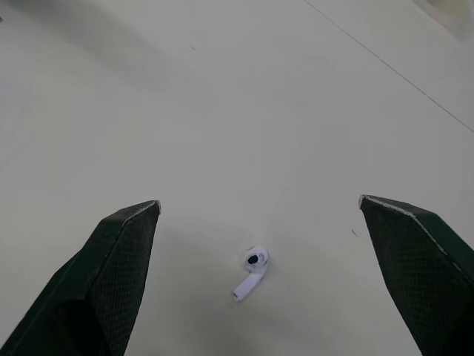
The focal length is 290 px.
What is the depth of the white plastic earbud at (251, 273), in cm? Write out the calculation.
Physical size ~ 2.5 cm
Endpoints: (247, 294), (258, 247)
Apparent size = sqrt((258 - 247)**2 + (294 - 247)**2) = 48 px
Depth = focal length * physical size / apparent size = 290 * 2.5 / 48 = 15.1 cm
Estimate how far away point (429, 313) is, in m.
0.067
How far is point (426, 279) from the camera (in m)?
0.068
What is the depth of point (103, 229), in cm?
7.1
